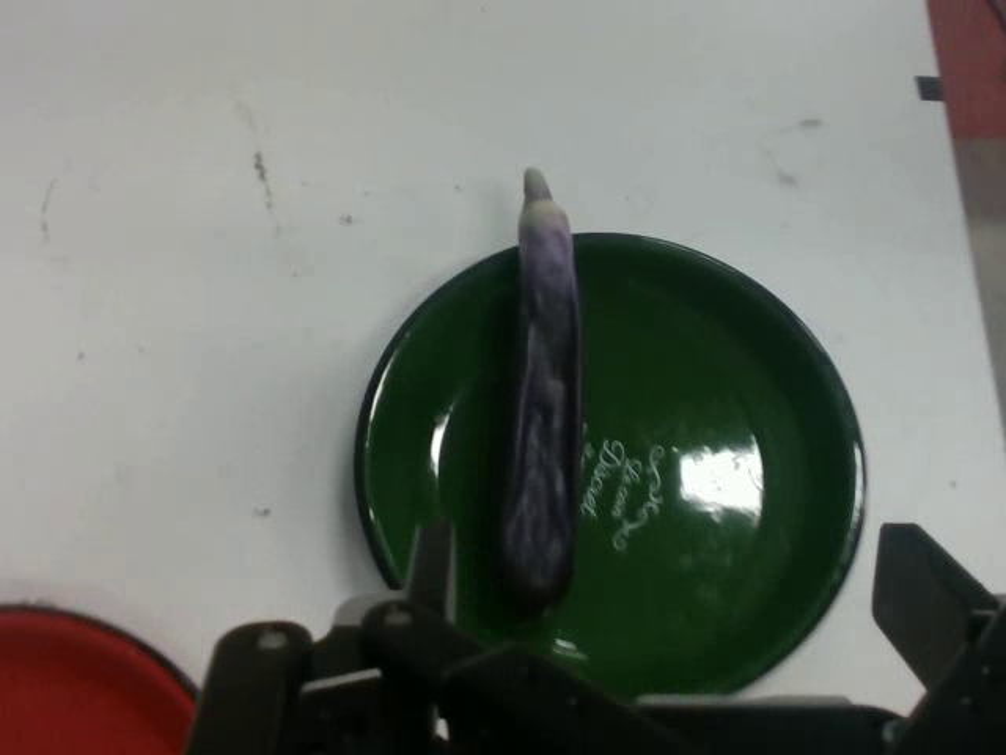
the eggplant at (544, 409) len: 7.0 in
true width of the eggplant at (544, 409): 1.1 in
the green plate at (756, 362) distance from lens: 17.9 in
